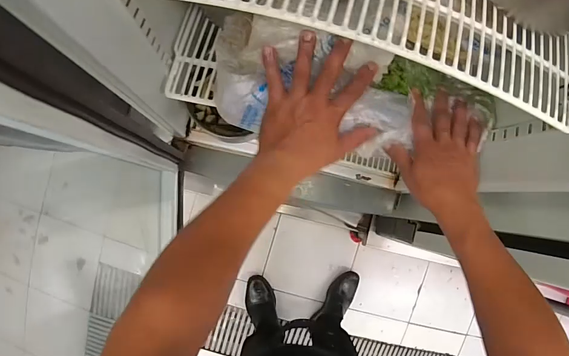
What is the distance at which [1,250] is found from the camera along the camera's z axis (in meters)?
1.205

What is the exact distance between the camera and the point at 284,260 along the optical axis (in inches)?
50.86

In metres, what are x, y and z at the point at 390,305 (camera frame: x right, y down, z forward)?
(0.411, 0.486, 1.330)

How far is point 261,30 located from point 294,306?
108.8 centimetres

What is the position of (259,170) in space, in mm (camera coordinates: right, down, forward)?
(-26, -8, 389)

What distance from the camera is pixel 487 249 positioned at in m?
0.345

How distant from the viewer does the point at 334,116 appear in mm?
417

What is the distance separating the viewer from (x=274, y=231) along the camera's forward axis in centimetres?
130.6

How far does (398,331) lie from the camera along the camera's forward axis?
4.384 ft

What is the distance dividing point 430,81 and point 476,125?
8.9 centimetres

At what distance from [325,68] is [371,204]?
1.748 feet

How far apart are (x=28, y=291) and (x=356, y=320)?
52.69 inches

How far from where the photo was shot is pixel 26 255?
3.998 ft

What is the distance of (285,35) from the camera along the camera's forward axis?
387 millimetres

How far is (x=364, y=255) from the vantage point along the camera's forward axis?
133.8 centimetres

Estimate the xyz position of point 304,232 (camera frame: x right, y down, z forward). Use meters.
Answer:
(0.070, 0.193, 1.310)
